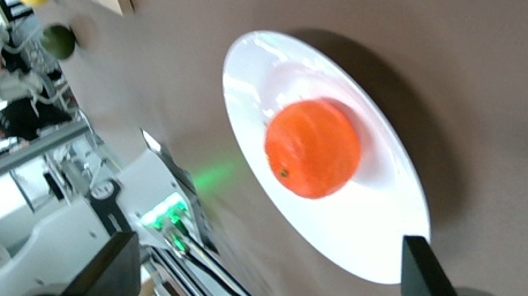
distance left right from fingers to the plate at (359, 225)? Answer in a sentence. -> The left/right gap between the gripper fingers and the plate at (359, 225) measures 56 mm right.
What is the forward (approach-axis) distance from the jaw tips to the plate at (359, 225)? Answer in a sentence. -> Depth-wise, along the approach, the plate at (359, 225) lies in front of the fingers by 181 mm.
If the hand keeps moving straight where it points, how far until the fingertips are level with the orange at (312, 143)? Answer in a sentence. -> Measured along the approach axis, the fingertips are short of the orange at (312, 143) by 136 mm.
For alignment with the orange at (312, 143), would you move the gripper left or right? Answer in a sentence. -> The side of the gripper that the orange at (312, 143) is on is the right.
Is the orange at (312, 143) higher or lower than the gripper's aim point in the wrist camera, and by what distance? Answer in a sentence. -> In the end effector frame, the vertical misalignment between the approach axis and the orange at (312, 143) is 3 mm up.
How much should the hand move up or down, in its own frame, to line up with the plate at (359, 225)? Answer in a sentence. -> The up/down move of the end effector in its own frame that lines it up with the plate at (359, 225) is 75 mm down.
